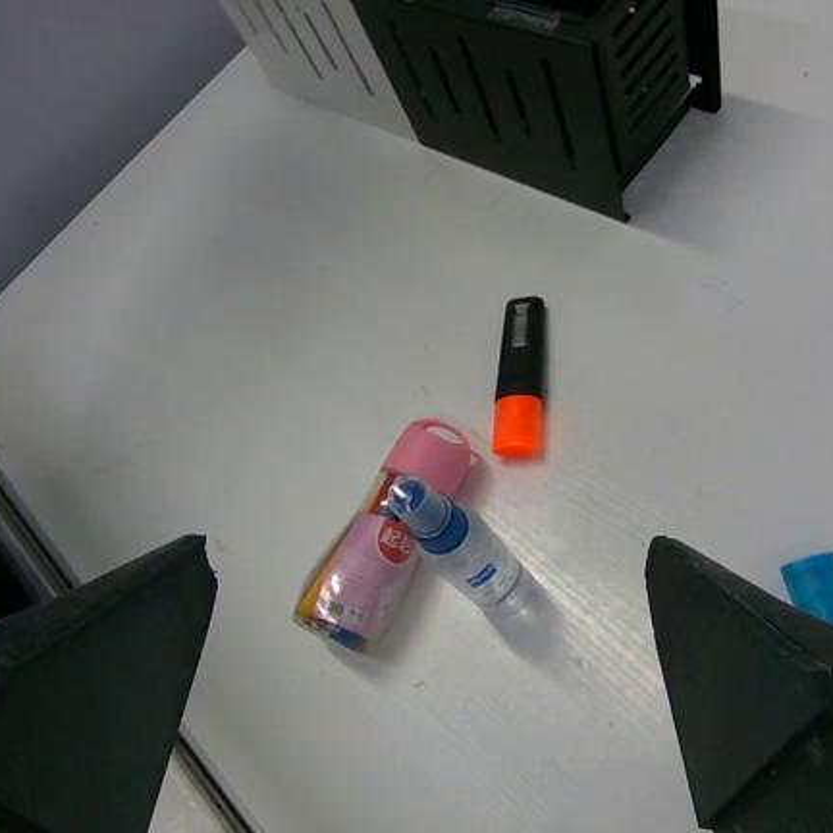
Question: From the tips of the fingers, how far forward along the approach axis is the black slotted container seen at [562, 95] (cm)? Tell me briefly.
Answer: Around 33.3 centimeters forward.

Question: How far should you strafe to line up with the black slotted container (cm)? Tell me briefly.
Answer: Probably 6.1 centimeters to the right.

Question: How much farther forward along the gripper's pointing direction is the orange-capped highlighter than the fingertips (cm)? Tell me briefly.
Answer: Approx. 25.1 centimeters.

Question: Relative to my fingertips, how far to the side is the orange-capped highlighter (cm)? Tell me briefly.
Answer: 4.3 centimeters to the right or so.

